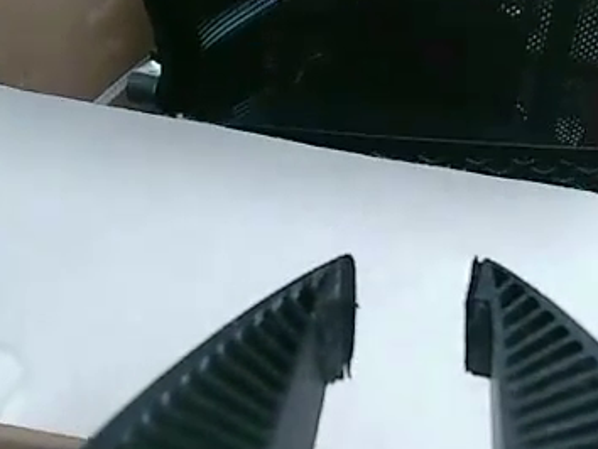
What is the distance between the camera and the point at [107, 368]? 0.292 meters.
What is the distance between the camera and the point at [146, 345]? 0.302 meters.
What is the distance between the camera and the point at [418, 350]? 0.305 meters.
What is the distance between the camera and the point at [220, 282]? 0.328 meters.
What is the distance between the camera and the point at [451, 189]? 0.376 meters.
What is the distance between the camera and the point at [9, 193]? 0.370 meters.
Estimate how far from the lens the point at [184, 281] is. 0.329 meters.
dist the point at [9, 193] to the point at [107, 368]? 0.122 meters.
